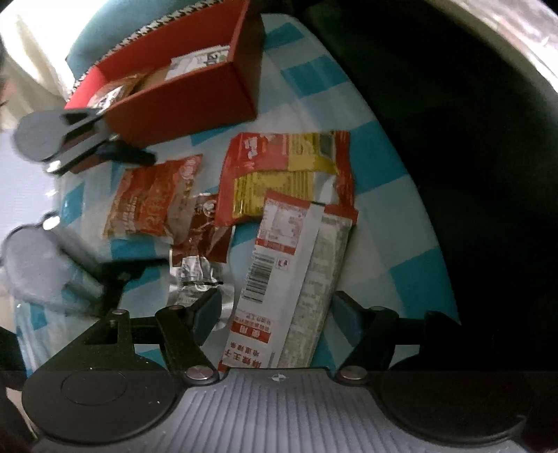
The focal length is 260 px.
Operator: What depth would a depth sensor at the camera report for the box at (181, 87)? A rough figure will do.
Robot: That's 7 in.
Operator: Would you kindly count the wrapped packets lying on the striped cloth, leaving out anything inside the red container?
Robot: There are four wrapped packets on the cloth.
Operator: Depth order question: does the point at (360, 115) come after the point at (224, 47) going away from the camera?
Robot: no
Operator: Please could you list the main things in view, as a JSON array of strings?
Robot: ["red box", "wrapped packets", "blue and white striped cloth", "black gripper"]
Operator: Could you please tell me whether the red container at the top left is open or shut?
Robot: It is open.
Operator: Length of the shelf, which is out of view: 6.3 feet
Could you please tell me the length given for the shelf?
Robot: The shelf's length is given as 6.3 feet.
Operator: Now determine: the tablecloth at (384, 167) or the point at (405, 355), which is farther from the camera?
Robot: That would be the tablecloth at (384, 167).
